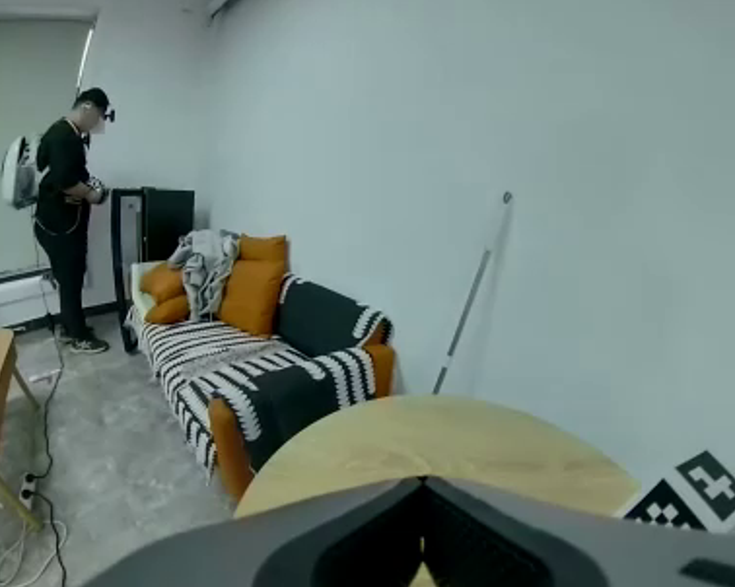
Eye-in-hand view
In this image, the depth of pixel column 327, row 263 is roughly 1.35 m.
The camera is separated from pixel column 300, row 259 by 1.49 m.
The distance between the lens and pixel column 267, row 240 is 1.52 m.
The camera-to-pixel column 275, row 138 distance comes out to 1.55 m.
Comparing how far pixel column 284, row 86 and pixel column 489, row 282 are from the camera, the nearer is pixel column 489, row 282.
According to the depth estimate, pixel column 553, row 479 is 0.32 m from the camera.
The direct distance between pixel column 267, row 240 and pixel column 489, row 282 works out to 1.14 m.
